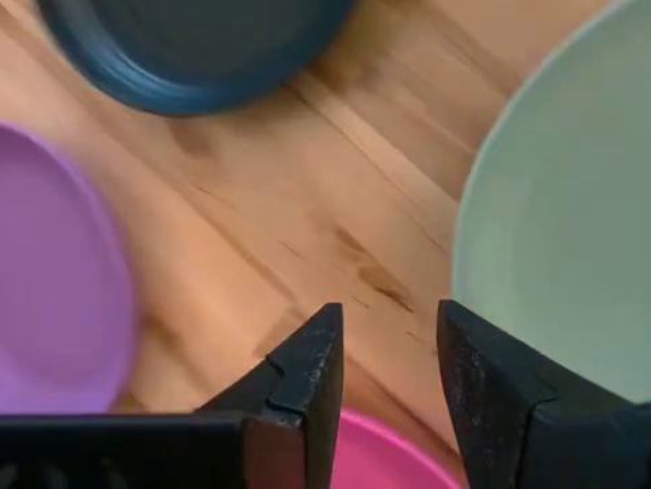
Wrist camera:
I need to know which of the magenta plate at (22,300) and the sage green plate at (616,237) is closer to the gripper fingertips.
=> The sage green plate
